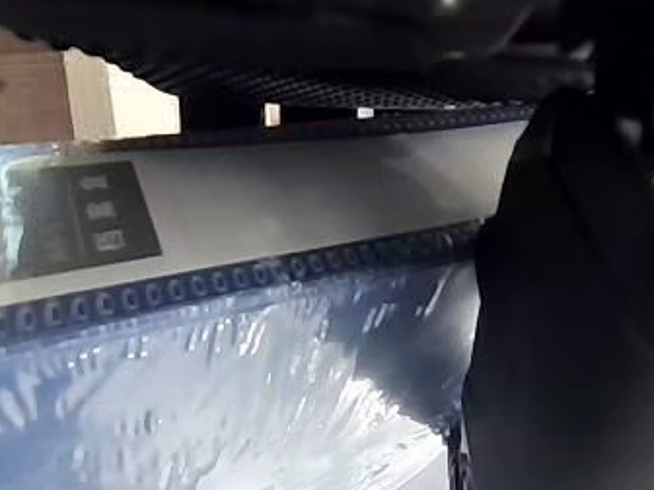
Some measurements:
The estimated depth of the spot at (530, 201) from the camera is 6.3 centimeters.
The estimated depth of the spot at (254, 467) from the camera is 9.0 centimeters.
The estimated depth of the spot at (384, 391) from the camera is 9.0 centimeters.
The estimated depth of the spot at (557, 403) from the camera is 6.4 centimeters.
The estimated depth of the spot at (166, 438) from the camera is 8.1 centimeters.
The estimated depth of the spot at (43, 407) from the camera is 7.2 centimeters.
